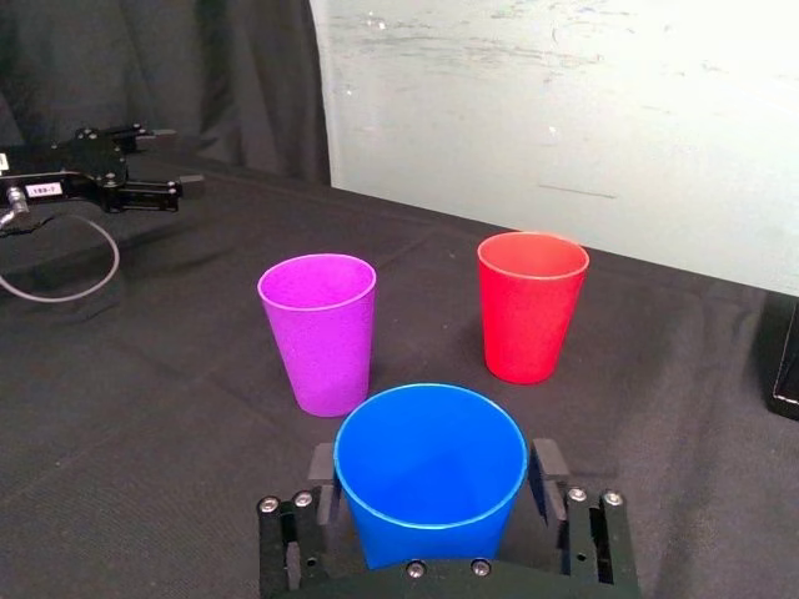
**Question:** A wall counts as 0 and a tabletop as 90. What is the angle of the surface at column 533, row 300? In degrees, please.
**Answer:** 7°

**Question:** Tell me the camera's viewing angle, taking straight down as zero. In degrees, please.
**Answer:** 59°

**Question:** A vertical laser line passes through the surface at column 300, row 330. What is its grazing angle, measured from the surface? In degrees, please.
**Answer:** 8°

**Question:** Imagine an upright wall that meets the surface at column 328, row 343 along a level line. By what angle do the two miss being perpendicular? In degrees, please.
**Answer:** 81°

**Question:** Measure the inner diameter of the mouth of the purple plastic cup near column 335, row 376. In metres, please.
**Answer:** 0.060 m

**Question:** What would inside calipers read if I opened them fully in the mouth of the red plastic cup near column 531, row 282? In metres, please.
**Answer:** 0.061 m

